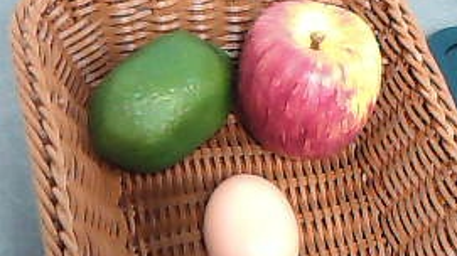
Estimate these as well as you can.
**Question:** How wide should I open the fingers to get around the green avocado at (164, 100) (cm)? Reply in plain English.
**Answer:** The true width of the green avocado at (164, 100) is 5.3 cm.

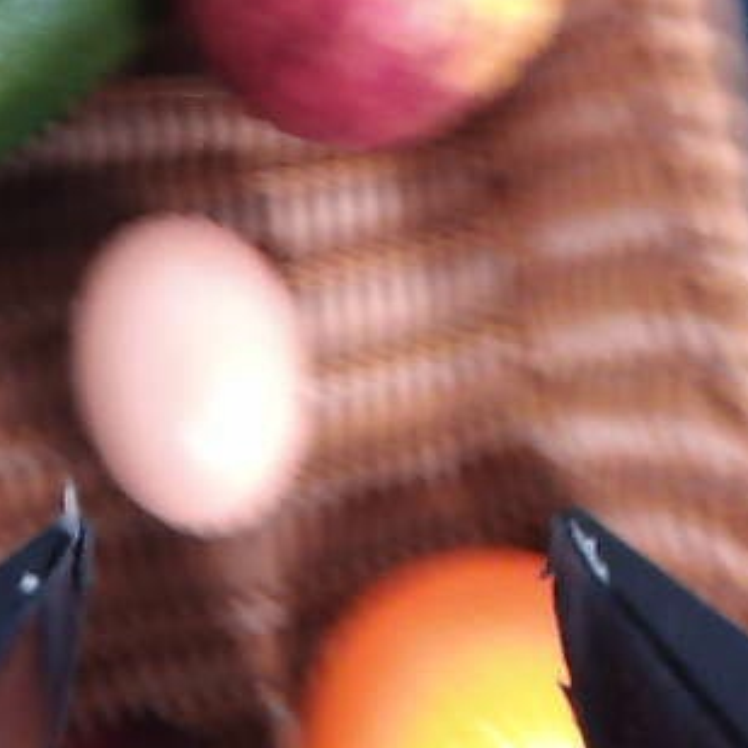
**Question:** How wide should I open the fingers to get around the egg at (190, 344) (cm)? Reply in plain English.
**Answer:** The true width of the egg at (190, 344) is 4.4 cm.

